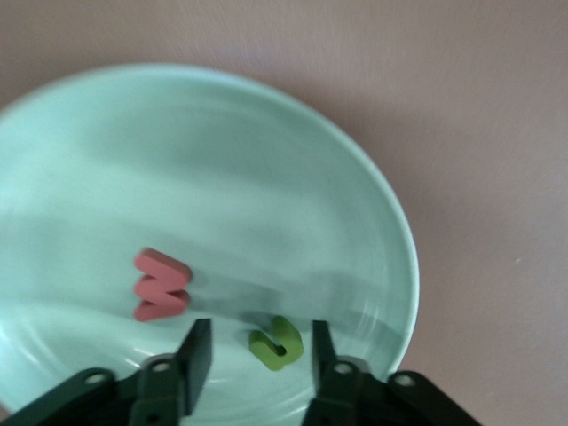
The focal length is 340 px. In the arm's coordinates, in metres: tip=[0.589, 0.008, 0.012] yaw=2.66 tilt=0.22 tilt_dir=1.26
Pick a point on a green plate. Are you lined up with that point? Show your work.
Green plate: at (222, 160)
Where the gripper would land: (263, 324)
Offset right in the picture ≈ -0.014 m
Offset up in the picture ≈ 0.085 m
Picture right, in the arm's axes = (cos(yaw), sin(yaw)) = (cos(2.66), sin(2.66)) = (-0.886, 0.463)
Picture up, in the arm's axes = (-sin(yaw), cos(yaw)) = (-0.463, -0.886)
Move = offset right × picture right + offset up × picture up = -0.014 × (-0.886, 0.463) + 0.085 × (-0.463, -0.886) = (-0.027, -0.082) m
Target = tip + move = (0.589, 0.008) + (-0.027, -0.082) = (0.562, -0.074) m
Length of the move = √((-0.027)² + (-0.082)²) = 0.086 m
Lined up (within 0.02 m)? 0.086 ≥ 0.02, so no
